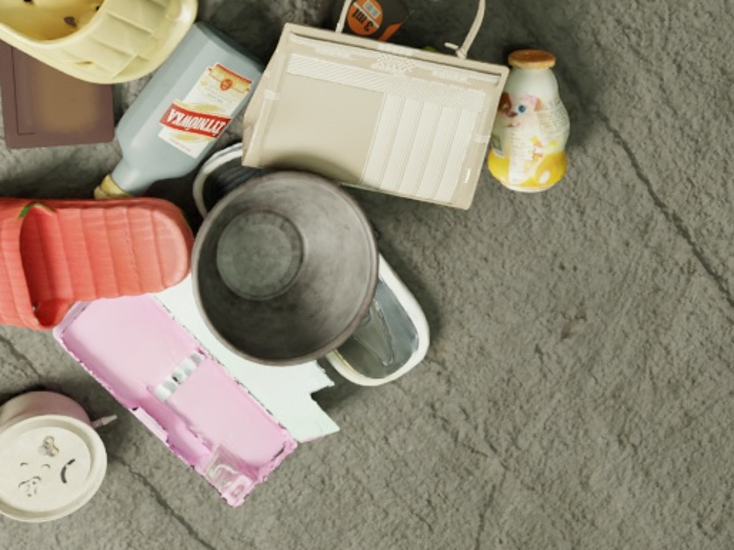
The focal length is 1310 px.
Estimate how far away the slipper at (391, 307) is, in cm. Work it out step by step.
Edge pixels: (218, 150), (407, 373)
Real size parallel to the image plane ≈ 23.9 cm
Apparent size = √((407 − 218)² + (373 − 150)²) = 292 px
Depth = focal length × real size ÷ apparent size = 1310 × 23.9 ÷ 292 = 107.2 cm
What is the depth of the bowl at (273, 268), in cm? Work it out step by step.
Edge pixels: (284, 170), (284, 365)
Real size parallel to the image plane ≈ 14.7 cm
Apparent size = 365 − 170 = 195 px
Depth = focal length × real size ÷ apparent size = 1310 × 14.7 ÷ 195 = 98.8 cm
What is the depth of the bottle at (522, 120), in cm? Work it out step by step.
Edge pixels: (545, 50), (521, 192)
Real size parallel to the image plane ≈ 11.5 cm
Apparent size = √((545 − 521)² + (192 − 50)²) = 144 px
Depth = focal length × real size ÷ apparent size = 1310 × 11.5 ÷ 144 = 104.6 cm
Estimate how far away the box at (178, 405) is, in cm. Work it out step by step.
Edge pixels: (81, 303), (270, 475)
Real size parallel to the image plane ≈ 21.2 cm
Apparent size = √((270 − 81)² + (475 − 303)²) = 256 px
Depth = focal length × real size ÷ apparent size = 1310 × 21.2 ÷ 256 = 108.5 cm
